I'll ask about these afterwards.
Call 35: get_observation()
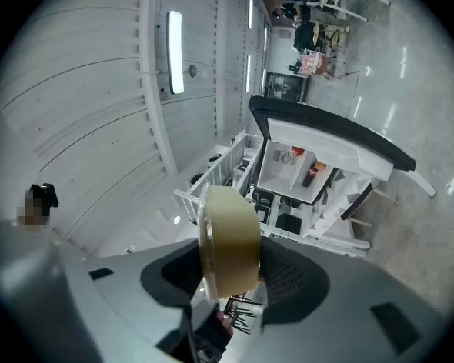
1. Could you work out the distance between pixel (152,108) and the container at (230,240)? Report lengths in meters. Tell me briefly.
About 1.85 metres apart.
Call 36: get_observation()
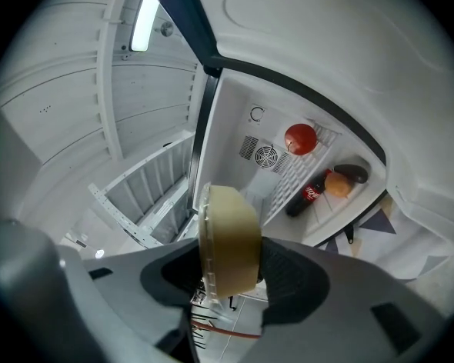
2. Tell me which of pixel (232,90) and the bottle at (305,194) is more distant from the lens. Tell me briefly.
The bottle at (305,194) is farther.
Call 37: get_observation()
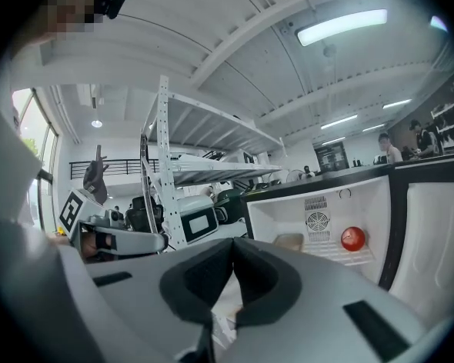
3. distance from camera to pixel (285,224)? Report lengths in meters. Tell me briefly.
Roughly 0.47 metres.
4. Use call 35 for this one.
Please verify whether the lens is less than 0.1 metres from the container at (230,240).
yes
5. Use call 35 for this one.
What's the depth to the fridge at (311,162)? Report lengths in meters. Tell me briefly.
It's about 0.71 metres away.
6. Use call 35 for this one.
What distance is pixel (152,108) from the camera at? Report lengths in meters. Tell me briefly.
I'd say 1.26 metres.
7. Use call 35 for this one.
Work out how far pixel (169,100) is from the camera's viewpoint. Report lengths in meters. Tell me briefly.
1.57 metres, roughly.
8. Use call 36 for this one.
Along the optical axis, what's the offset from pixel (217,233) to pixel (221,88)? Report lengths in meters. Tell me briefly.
Depth difference is 0.09 metres.
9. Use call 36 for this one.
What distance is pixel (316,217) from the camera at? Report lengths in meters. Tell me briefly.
The camera is 0.33 metres from pixel (316,217).
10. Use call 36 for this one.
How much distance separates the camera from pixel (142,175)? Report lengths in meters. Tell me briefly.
0.85 metres.
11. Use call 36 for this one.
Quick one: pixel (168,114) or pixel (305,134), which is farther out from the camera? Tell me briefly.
Looks like pixel (168,114).
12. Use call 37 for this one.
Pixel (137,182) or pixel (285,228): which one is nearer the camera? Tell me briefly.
pixel (285,228)
